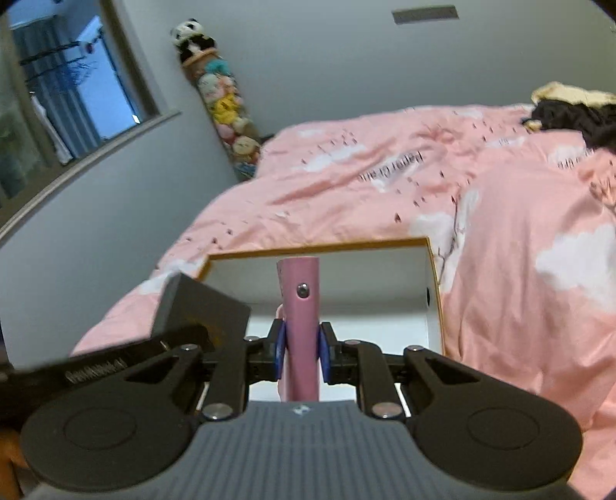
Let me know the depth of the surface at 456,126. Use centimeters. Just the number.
69.5

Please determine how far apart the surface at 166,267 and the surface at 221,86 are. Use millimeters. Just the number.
1637

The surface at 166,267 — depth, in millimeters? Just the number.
593

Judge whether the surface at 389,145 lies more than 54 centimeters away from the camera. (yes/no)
yes

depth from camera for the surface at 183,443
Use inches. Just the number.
1.7

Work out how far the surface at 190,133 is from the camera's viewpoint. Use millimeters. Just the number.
1721

